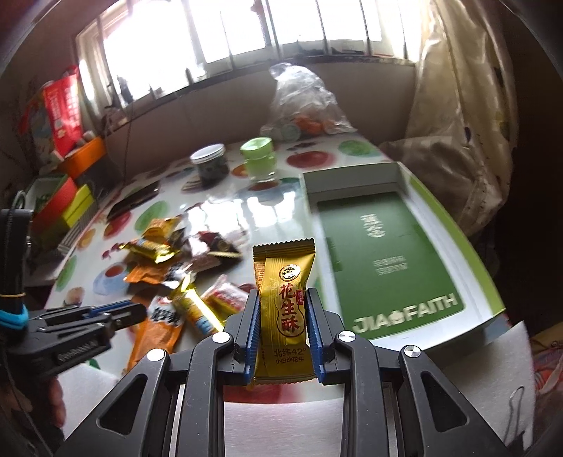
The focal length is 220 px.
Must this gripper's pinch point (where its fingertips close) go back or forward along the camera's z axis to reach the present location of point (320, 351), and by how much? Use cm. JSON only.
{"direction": "back", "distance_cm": 5.8}

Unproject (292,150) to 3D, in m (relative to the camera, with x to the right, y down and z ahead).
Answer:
(0.026, -0.193, 0.446)

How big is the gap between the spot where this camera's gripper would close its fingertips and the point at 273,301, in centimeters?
2.6

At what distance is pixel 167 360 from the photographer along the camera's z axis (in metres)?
0.061

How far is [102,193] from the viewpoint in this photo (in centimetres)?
56.3

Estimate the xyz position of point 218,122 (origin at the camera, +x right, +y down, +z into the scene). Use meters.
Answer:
(-0.188, -0.351, 0.567)

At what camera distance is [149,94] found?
1.608 ft

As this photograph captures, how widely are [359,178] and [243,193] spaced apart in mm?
182

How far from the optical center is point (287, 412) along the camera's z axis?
11.4 cm

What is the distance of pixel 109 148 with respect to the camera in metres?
0.546

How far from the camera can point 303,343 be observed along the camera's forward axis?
0.306 feet

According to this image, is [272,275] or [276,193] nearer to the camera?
[272,275]

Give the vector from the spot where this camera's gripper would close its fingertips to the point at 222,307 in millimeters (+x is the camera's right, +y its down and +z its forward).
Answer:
(-53, 24, 54)

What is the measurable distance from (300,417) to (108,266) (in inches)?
14.07

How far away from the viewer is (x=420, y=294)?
0.526 feet

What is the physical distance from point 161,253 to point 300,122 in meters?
0.421

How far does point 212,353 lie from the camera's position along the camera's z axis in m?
0.066

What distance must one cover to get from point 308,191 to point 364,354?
0.254 metres

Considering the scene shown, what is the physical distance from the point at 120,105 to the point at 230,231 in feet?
2.320

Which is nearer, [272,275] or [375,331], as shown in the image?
[272,275]

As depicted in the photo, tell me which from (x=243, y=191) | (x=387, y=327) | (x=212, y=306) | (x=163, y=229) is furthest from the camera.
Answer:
(x=243, y=191)

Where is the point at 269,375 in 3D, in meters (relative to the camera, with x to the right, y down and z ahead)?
(-0.006, 0.067, 0.092)

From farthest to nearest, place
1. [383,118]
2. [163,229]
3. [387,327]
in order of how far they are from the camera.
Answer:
[383,118], [163,229], [387,327]

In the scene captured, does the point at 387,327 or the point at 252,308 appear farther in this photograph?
the point at 387,327

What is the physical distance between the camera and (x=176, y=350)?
0.552 ft

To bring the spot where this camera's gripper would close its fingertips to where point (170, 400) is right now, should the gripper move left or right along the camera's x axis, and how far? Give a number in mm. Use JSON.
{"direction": "left", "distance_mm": 40}

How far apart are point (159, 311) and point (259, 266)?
0.151 m
